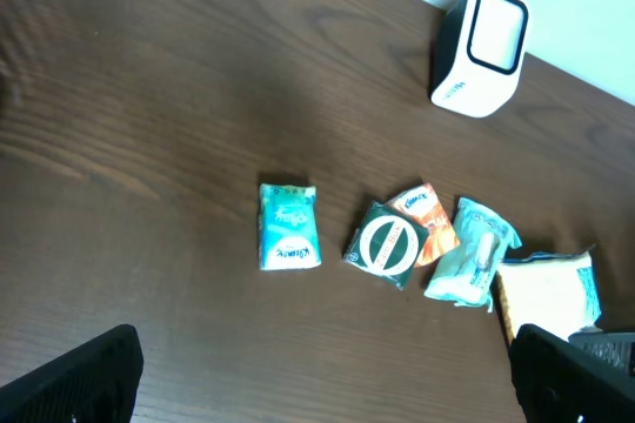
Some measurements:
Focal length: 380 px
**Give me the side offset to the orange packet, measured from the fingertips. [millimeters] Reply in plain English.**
The side-to-side move that centers the gripper on the orange packet is 96 mm right.

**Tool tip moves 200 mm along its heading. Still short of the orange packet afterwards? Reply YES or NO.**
YES

